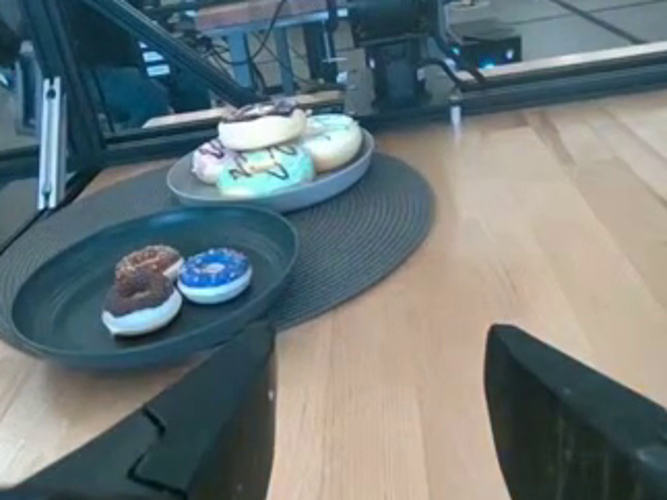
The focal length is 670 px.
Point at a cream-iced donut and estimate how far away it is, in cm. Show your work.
Location: (265, 125)
Edges: (219, 130), (305, 122)
Size in the image = sqrt((305 - 219)^2 + (130 - 122)^2) = 86 px
Actual size ≈ 7.5 cm
Distance = focal length * actual size / size in the image = 670 * 7.5 / 86 = 58.4 cm
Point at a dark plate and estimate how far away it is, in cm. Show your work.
Location: (62, 290)
Edges: (15, 325), (294, 255)
Size in the image = sqrt((294 - 15)^2 + (325 - 255)^2) = 288 px
Actual size ≈ 18.1 cm
Distance = focal length * actual size / size in the image = 670 * 18.1 / 288 = 42.1 cm
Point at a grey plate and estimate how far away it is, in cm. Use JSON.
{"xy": [197, 195], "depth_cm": 56.9}
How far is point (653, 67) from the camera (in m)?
0.694
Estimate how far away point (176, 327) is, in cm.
41.3
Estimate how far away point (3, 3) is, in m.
0.700
